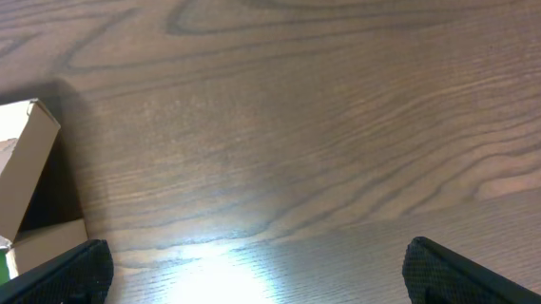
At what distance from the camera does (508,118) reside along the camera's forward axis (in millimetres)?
336

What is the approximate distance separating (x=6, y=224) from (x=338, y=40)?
35.1 cm

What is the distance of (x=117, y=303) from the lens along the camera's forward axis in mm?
342

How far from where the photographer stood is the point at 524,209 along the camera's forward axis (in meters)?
0.34

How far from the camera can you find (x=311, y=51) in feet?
1.09

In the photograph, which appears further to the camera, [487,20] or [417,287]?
[487,20]

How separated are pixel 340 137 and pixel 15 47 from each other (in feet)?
1.25

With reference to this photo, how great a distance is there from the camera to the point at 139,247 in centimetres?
34.0

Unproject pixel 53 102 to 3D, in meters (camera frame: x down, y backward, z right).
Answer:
(-0.057, -0.335, -0.246)

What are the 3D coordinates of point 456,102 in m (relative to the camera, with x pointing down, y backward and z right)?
(-0.053, -0.335, 0.198)

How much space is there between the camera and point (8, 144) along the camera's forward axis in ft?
0.98

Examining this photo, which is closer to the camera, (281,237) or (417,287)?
(417,287)

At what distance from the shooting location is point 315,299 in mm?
341

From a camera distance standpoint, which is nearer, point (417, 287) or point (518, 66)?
point (417, 287)

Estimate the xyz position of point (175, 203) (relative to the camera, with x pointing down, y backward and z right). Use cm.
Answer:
(5.8, -33.8, -10.6)

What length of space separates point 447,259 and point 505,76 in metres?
0.34

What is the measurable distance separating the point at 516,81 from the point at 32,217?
1.816 ft

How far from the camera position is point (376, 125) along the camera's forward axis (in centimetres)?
33.6

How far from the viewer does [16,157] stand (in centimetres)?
26.3

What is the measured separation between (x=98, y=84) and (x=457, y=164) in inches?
15.86

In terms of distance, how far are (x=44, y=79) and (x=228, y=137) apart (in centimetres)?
22.1
